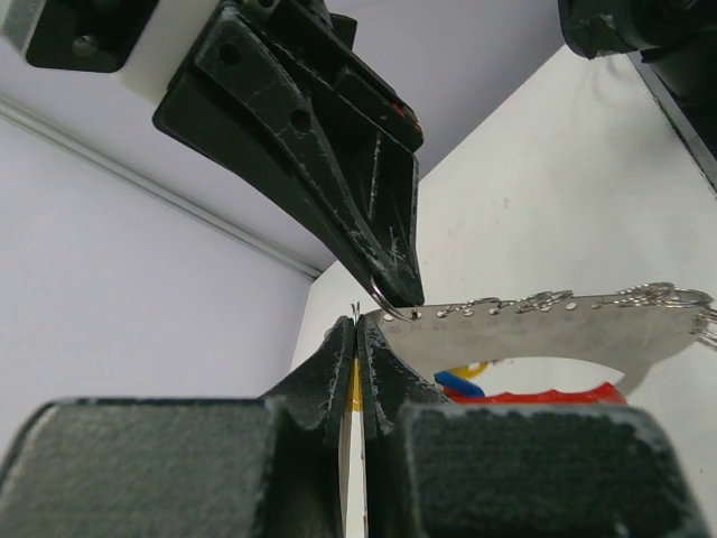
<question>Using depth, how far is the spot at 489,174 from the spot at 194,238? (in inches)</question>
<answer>About 24.1 inches</answer>
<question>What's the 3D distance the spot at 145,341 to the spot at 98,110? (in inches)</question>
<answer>About 16.6 inches</answer>
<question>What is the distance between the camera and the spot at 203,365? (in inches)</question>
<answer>About 30.7 inches</answer>
